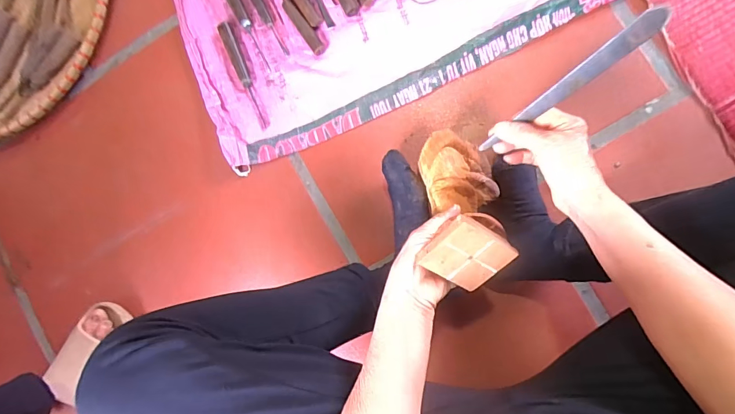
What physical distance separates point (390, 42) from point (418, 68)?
0.06 meters

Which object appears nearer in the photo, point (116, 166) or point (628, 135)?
point (628, 135)

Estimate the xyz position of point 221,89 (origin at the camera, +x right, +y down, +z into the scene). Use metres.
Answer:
(-0.226, -0.181, 0.623)

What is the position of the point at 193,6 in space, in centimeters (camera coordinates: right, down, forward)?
(-26.8, -31.0, 62.3)

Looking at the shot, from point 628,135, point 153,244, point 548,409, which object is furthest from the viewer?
point 153,244

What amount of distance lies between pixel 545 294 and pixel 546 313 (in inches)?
1.06

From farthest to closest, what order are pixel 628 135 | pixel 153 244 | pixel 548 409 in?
pixel 153 244, pixel 628 135, pixel 548 409

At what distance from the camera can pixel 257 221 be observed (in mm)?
623

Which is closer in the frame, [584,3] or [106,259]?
[584,3]

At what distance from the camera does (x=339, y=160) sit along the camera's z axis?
0.61 m

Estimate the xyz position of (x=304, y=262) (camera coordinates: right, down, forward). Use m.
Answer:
(-0.096, 0.084, 0.617)

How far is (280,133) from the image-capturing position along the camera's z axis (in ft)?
2.03

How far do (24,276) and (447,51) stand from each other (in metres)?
0.75

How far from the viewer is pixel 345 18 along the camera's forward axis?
24.01 inches

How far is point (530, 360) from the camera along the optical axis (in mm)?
565

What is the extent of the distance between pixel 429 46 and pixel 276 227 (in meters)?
0.35

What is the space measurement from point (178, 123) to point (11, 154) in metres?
0.28

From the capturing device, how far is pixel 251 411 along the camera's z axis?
0.36 m

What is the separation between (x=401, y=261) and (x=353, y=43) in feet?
1.16

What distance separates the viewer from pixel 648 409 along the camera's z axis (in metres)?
0.35

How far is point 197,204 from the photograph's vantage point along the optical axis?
0.62 m

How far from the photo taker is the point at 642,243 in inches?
13.39

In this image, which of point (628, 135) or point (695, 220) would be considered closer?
point (695, 220)
